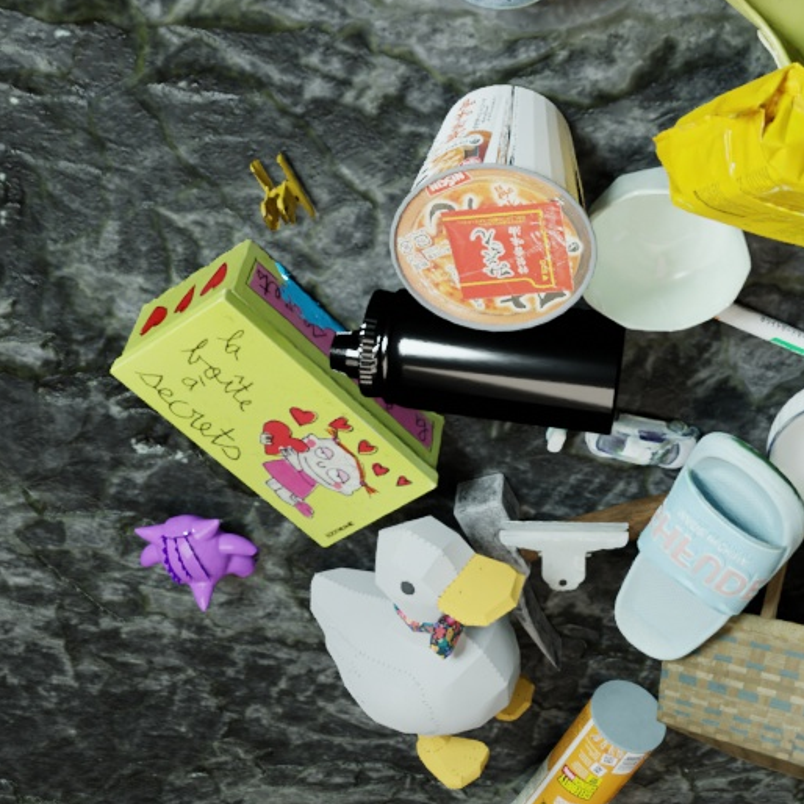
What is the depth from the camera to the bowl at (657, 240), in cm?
95.9
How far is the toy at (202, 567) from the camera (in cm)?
118.5
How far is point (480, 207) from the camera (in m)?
0.841
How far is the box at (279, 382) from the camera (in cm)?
105.1
